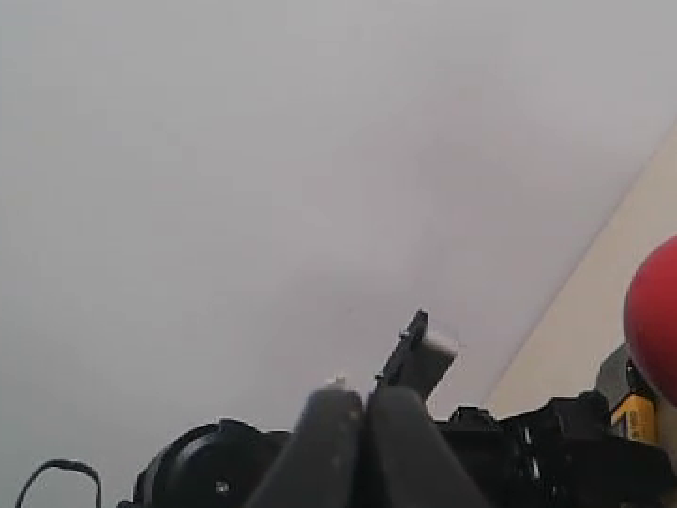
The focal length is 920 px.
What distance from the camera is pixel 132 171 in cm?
67.4

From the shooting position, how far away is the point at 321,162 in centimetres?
67.0

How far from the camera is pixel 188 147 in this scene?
2.176ft

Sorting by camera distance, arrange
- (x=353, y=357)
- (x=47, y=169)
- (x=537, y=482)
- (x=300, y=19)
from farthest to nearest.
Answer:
(x=353, y=357)
(x=47, y=169)
(x=300, y=19)
(x=537, y=482)

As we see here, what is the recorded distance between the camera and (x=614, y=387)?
54.5 centimetres

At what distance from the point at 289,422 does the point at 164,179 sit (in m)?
0.254

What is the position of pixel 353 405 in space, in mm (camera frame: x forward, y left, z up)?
(110, -2, -18)

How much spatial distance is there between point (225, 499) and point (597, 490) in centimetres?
18.1

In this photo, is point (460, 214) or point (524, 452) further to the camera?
point (460, 214)

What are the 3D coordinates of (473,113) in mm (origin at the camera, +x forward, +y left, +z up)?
(650, -96, 100)

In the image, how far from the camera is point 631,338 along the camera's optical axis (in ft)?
1.472

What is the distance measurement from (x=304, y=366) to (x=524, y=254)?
0.671 feet

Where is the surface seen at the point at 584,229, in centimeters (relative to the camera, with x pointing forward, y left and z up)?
(70.2, -18.8, 1.9)

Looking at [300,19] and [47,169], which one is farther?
[47,169]

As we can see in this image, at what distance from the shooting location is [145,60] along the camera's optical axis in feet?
2.061

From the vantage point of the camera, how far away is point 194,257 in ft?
2.345

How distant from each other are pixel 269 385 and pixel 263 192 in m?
0.186

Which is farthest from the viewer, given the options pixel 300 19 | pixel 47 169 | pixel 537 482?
pixel 47 169

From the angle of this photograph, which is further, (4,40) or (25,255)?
(25,255)

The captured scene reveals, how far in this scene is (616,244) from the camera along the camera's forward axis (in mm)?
670

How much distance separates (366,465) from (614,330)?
54.9cm

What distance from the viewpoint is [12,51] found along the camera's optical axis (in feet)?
2.050
